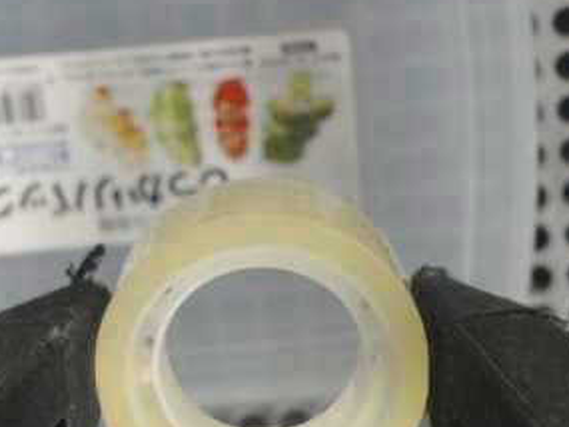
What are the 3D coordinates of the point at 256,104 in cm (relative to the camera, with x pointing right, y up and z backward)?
(-0.7, 2.9, -34.1)

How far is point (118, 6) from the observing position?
0.337m

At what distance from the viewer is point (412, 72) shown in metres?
0.339

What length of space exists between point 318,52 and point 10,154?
0.287ft

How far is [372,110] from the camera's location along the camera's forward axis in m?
0.342

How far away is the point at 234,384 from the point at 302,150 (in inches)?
2.75

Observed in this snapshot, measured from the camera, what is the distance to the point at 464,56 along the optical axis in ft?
1.110

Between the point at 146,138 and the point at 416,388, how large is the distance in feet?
0.654

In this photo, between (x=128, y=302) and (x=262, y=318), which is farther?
(x=262, y=318)

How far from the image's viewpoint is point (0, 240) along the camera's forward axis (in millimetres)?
350

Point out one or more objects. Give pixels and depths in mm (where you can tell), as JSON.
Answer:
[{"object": "white label", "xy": [138, 140], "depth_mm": 344}, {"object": "cellophane tape", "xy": [260, 346], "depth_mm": 357}, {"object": "clear box", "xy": [130, 0]}]

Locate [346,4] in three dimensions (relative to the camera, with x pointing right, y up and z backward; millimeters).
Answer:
(16, 55, -336)

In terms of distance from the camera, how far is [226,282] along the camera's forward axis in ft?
1.159

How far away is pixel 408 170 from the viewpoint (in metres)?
0.346

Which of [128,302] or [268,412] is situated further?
[268,412]

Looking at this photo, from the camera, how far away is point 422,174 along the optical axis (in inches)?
13.62

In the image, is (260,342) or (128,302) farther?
(260,342)
